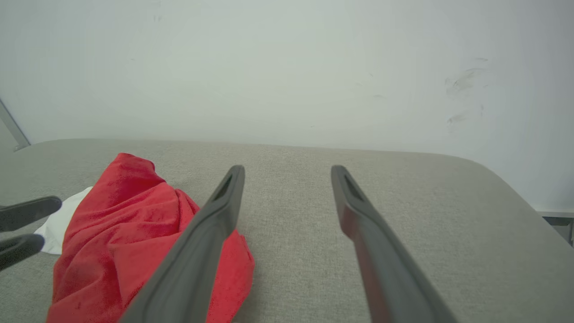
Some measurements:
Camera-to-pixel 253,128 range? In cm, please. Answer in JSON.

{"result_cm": 64.1}

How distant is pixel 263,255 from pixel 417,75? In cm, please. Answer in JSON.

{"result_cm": 53.1}

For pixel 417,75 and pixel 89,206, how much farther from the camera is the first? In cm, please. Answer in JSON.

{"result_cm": 27.6}

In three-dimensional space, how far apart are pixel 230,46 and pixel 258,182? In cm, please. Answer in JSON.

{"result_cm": 37.1}

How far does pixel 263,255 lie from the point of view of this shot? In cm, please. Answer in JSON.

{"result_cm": 24.7}

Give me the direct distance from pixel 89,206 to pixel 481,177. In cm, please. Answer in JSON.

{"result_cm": 59.8}

